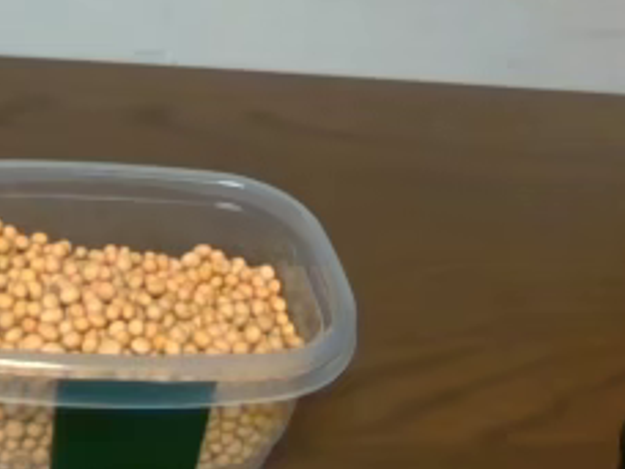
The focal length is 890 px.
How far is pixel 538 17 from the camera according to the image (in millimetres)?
678

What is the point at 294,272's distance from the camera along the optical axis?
13.01 inches

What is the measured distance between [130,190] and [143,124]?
0.675 ft

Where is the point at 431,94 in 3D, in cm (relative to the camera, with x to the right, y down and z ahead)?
(8.2, -10.1, 66.4)

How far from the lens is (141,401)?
0.26 m

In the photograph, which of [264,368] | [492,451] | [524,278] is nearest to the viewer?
[264,368]

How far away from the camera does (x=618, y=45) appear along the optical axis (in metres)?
0.71

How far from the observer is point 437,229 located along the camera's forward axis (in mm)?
503

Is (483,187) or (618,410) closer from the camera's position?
(618,410)

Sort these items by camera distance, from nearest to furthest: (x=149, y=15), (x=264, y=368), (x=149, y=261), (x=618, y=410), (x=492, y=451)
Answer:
(x=264, y=368) → (x=149, y=261) → (x=492, y=451) → (x=618, y=410) → (x=149, y=15)

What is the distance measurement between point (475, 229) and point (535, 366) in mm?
115

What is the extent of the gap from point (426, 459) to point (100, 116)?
0.30 metres

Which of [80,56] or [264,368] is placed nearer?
[264,368]

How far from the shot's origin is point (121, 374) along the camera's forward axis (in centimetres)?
25.2

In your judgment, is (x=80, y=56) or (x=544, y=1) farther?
(x=544, y=1)

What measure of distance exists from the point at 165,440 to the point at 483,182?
1.097 feet

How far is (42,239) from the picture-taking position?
0.32 meters

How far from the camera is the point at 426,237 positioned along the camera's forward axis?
19.37 inches

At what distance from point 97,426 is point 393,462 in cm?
12.6

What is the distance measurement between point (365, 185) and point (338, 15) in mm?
164

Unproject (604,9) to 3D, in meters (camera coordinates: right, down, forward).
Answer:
(0.207, -0.164, 0.689)

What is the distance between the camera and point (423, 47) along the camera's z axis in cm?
66.4

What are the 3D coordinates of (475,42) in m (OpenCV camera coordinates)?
(0.115, -0.140, 0.675)
